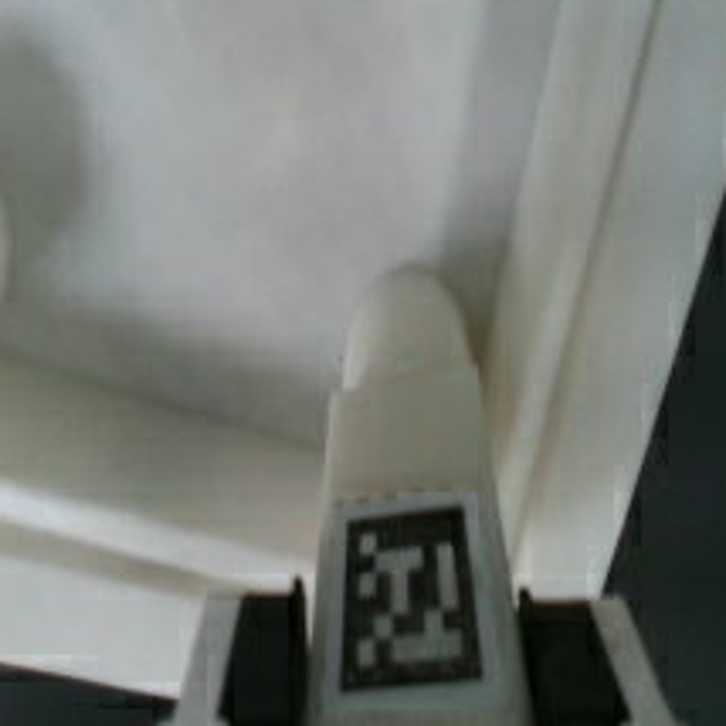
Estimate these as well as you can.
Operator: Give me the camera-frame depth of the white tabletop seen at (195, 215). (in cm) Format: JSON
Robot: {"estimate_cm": 12.4}
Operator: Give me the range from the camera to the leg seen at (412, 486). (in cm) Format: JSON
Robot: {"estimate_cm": 7.7}
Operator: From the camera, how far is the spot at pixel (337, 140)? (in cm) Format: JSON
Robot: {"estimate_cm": 11.9}
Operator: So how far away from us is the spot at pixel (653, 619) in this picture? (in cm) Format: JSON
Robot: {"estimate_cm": 16.5}
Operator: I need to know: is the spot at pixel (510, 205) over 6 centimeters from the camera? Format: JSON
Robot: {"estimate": true}
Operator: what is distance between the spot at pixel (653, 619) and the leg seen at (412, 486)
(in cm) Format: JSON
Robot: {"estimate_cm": 12.6}
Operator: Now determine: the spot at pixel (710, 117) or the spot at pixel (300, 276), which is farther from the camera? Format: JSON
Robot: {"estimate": "spot at pixel (300, 276)"}
